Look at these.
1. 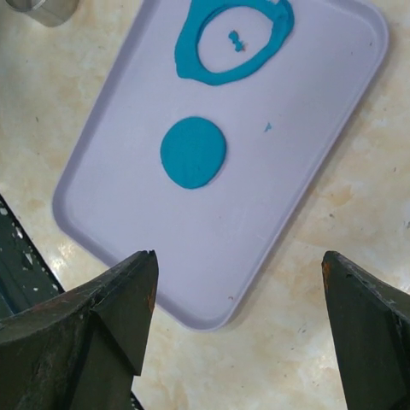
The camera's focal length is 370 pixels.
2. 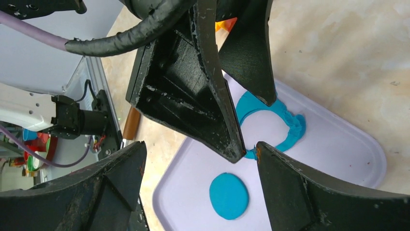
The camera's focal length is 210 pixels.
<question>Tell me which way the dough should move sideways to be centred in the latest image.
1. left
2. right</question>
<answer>1. left</answer>
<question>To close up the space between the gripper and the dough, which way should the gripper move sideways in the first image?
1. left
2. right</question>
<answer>2. right</answer>
